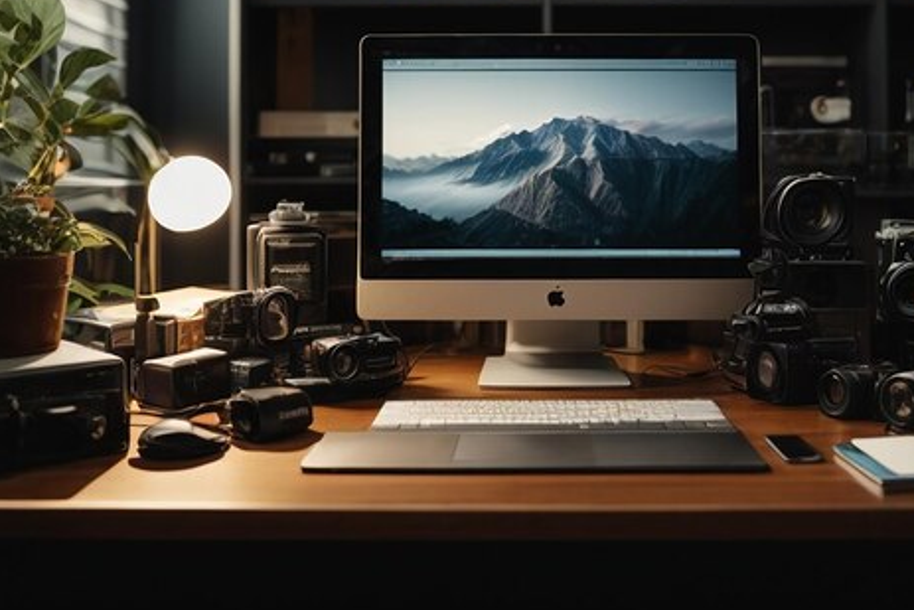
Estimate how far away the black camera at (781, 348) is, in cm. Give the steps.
Edges: (722, 348), (858, 348)
True size ≈ 19.2 cm
Size in the image = 858 - 722 = 136 px
Focal length ≈ 870 px
Distance from the camera = focal length * true size / size in the image = 870 * 19.2 / 136 = 122.8 cm
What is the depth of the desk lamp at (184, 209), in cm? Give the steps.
Edges: (231, 179), (136, 289)
True size ≈ 24.9 cm
Size in the image = sqrt((231 - 136)^2 + (289 - 179)^2) = 145 px
Distance from the camera = focal length * true size / size in the image = 870 * 24.9 / 145 = 149.4 cm
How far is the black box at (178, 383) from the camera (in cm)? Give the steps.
Edges: (135, 391), (232, 370)
True size ≈ 13.6 cm
Size in the image = sqrt((232 - 135)^2 + (391 - 370)^2) = 99 px
Distance from the camera = focal length * true size / size in the image = 870 * 13.6 / 99 = 119.5 cm
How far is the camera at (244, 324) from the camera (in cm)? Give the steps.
Edges: (203, 320), (297, 320)
True size ≈ 14.4 cm
Size in the image = 297 - 203 = 94 px
Distance from the camera = focal length * true size / size in the image = 870 * 14.4 / 94 = 133.3 cm
